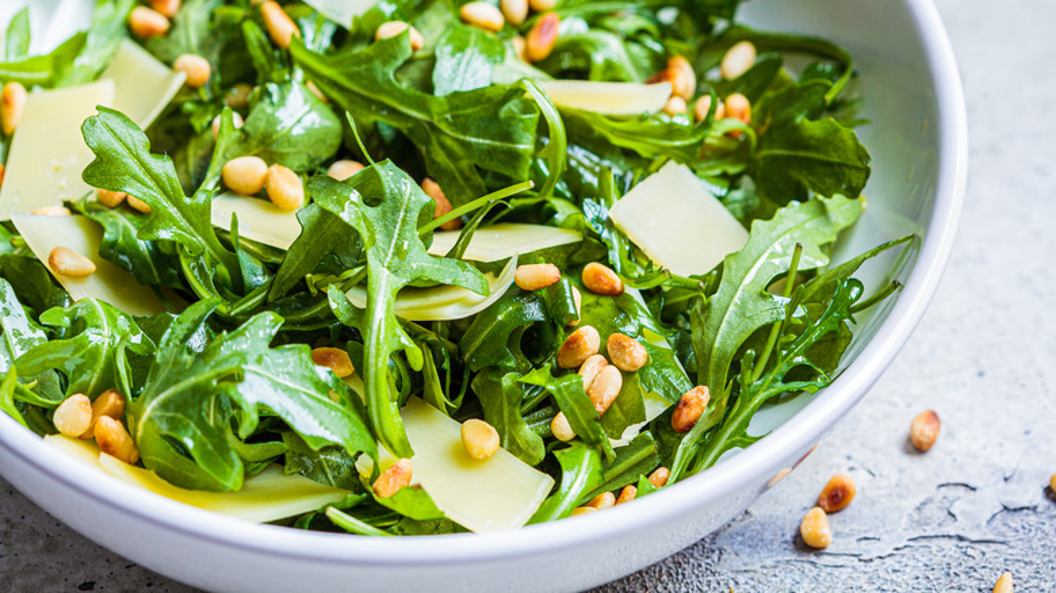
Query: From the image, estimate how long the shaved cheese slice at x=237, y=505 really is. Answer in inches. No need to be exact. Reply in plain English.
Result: The estimate for the length of the shaved cheese slice at x=237, y=505 is 3in.
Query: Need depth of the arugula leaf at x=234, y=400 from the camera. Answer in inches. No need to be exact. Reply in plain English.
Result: Judging by eye, the arugula leaf at x=234, y=400 is 13in from the camera.
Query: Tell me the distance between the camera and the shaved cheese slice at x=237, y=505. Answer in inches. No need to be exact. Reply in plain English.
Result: The range from the camera to the shaved cheese slice at x=237, y=505 is 14in.
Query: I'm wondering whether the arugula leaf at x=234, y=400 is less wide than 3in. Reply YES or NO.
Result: YES.
